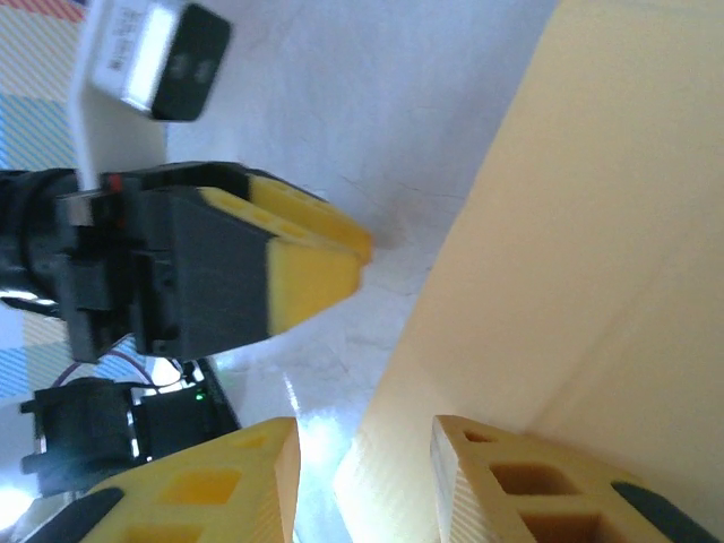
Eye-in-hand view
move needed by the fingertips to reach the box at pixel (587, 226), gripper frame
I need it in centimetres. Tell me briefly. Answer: 7.0cm right, 2.5cm up and 6.2cm forward, gripper frame.
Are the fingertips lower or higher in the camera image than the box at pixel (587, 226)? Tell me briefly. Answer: In the camera image, the fingertips appear lower than the box at pixel (587, 226).
